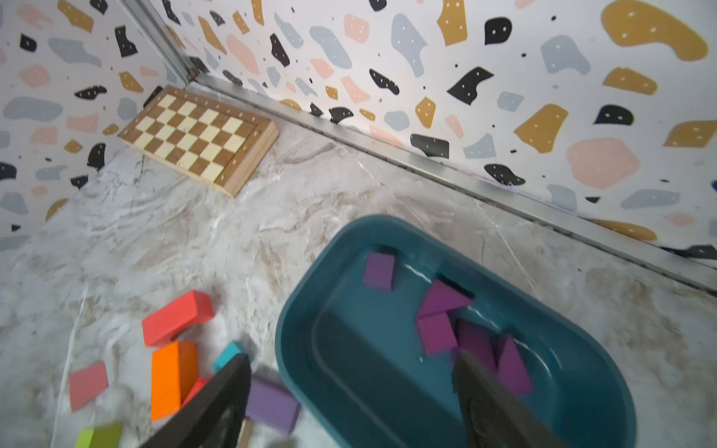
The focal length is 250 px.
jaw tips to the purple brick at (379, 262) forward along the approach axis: 6in
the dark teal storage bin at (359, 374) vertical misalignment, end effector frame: 6in down
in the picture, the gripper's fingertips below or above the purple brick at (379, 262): below
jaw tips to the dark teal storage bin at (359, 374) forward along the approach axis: 4in
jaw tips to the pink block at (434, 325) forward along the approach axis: 4in
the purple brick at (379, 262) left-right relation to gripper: right
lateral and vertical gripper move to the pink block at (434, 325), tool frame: 3in to the right, 4in down
